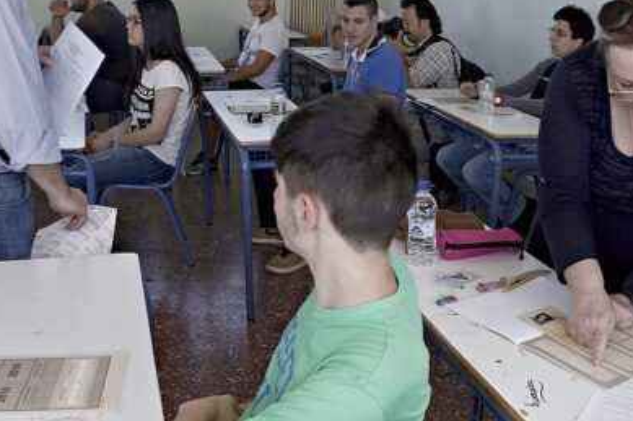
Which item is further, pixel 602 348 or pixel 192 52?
pixel 192 52

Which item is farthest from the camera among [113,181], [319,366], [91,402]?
[113,181]

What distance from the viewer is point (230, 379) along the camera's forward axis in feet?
9.40

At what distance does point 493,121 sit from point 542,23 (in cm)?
158

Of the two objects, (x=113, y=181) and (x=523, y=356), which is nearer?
(x=523, y=356)

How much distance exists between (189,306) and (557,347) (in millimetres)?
2187

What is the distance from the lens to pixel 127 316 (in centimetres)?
160

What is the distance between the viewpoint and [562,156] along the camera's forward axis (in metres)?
1.74

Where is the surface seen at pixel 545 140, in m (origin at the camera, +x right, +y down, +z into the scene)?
(0.52, -0.16, 1.79)

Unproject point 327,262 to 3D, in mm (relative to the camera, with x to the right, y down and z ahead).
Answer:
(16, 73, 1128)

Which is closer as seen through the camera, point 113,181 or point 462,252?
point 462,252

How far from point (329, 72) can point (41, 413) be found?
15.3 ft

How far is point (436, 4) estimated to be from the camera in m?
6.78

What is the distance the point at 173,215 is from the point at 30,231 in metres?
1.78

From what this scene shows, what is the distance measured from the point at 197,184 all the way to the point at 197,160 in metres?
0.61

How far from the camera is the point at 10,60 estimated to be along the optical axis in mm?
1745

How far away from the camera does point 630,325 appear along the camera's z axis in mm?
1620

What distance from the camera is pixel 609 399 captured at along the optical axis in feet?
4.46

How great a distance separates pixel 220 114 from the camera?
152 inches

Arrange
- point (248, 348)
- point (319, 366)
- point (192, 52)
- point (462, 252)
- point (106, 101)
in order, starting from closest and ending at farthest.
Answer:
point (319, 366), point (462, 252), point (248, 348), point (106, 101), point (192, 52)

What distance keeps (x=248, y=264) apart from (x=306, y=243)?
83.7 inches

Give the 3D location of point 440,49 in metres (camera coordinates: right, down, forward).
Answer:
(0.80, -1.04, 5.09)

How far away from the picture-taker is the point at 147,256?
4024 mm
